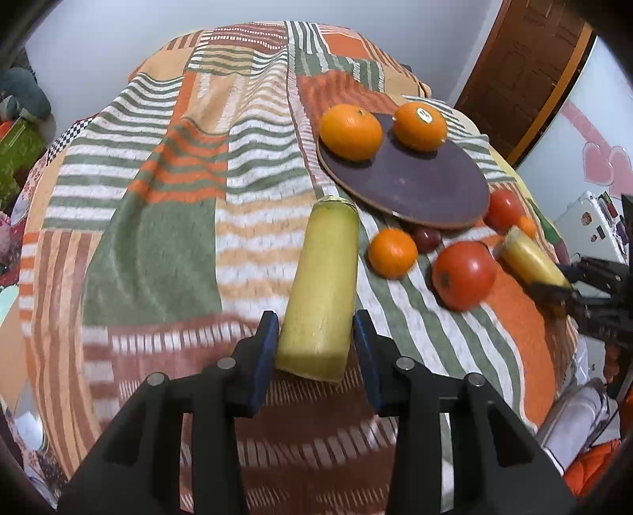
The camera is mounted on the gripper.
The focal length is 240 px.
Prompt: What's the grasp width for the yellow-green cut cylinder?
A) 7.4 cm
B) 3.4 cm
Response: B)

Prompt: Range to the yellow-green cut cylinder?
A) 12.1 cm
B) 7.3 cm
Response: A)

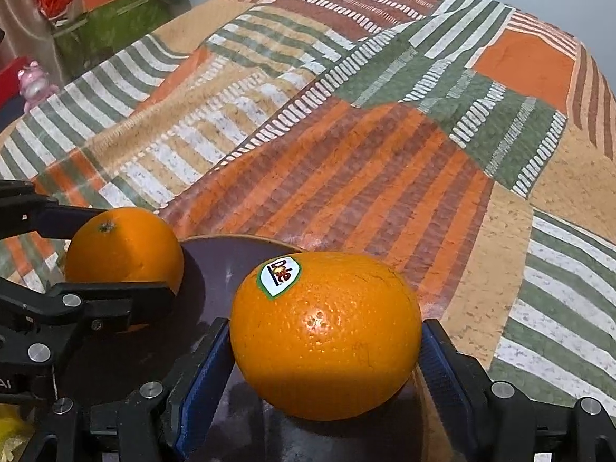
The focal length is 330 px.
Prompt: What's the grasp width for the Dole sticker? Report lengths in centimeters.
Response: 1.3 cm

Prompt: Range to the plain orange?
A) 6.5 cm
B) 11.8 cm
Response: B)

